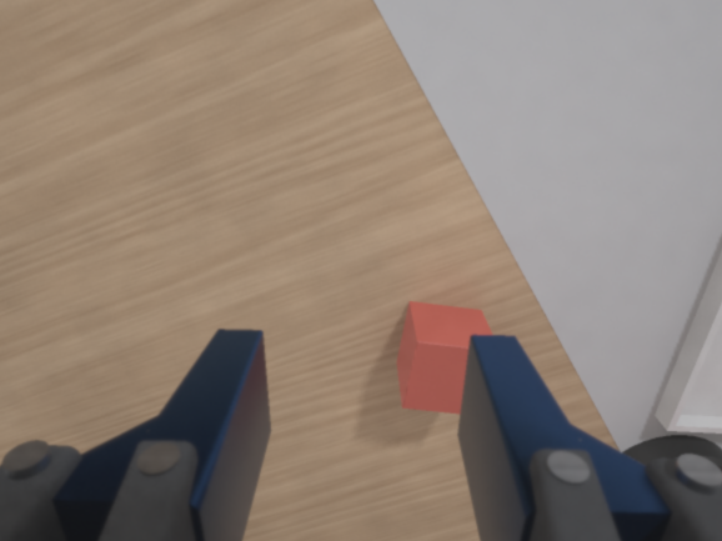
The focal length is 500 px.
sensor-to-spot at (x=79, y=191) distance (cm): 23.5
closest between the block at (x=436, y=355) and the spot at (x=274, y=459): block at (x=436, y=355)
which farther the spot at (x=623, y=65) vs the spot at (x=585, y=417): spot at (x=585, y=417)
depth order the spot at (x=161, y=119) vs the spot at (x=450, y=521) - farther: spot at (x=450, y=521)
